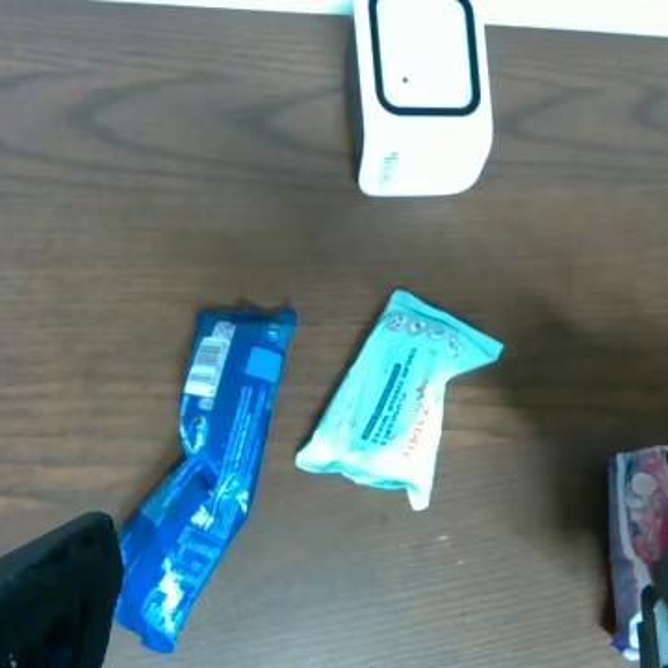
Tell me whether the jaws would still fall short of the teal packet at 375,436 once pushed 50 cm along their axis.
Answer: Nope.
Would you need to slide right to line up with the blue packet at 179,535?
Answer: Nope.
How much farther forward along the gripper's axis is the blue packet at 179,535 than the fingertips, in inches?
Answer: It's 6.2 in.
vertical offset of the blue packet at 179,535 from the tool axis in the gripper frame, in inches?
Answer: Move 6.0 in down.
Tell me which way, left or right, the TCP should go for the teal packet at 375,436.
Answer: My answer: left.
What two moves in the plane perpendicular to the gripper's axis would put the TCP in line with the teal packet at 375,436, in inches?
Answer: It's 0.6 in left and 5.2 in down.
